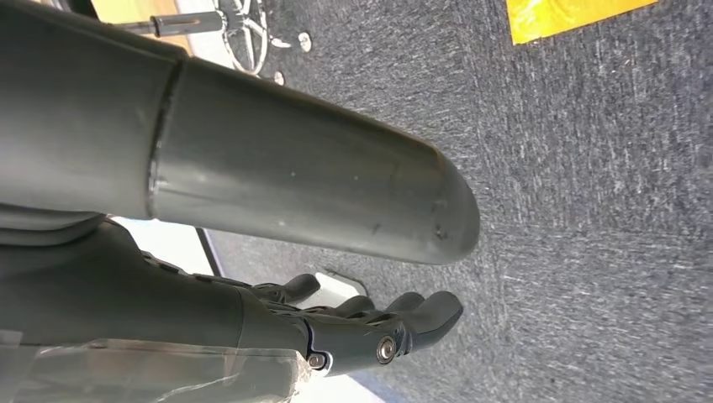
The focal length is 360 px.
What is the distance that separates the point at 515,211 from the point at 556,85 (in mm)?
264

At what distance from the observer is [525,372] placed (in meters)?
0.901

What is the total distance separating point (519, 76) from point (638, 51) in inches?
6.98

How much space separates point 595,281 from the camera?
0.677m

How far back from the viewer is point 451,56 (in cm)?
74.2

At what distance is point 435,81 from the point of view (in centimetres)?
79.7

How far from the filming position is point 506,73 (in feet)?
2.179

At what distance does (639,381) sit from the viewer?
0.679 m

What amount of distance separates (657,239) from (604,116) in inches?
8.45

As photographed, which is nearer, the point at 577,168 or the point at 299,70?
the point at 577,168

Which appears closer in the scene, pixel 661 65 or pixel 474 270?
pixel 661 65

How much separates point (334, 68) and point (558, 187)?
0.694 m

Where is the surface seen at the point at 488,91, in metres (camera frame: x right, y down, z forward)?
(0.261, -0.225, 0.707)

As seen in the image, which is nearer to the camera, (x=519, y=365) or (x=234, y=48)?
(x=519, y=365)

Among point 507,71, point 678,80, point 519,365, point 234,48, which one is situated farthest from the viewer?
point 234,48

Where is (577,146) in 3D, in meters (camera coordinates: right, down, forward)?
(0.380, -0.103, 0.615)

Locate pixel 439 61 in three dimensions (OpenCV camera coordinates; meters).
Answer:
(0.180, -0.310, 0.772)

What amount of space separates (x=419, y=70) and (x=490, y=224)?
38.6cm

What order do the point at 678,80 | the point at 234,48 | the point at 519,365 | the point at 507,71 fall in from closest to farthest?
the point at 678,80
the point at 507,71
the point at 519,365
the point at 234,48

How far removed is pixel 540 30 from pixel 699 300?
495 mm

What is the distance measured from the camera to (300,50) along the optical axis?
3.784ft

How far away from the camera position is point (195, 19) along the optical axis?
109.8cm

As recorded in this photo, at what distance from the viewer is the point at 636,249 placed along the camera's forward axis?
60.0 centimetres
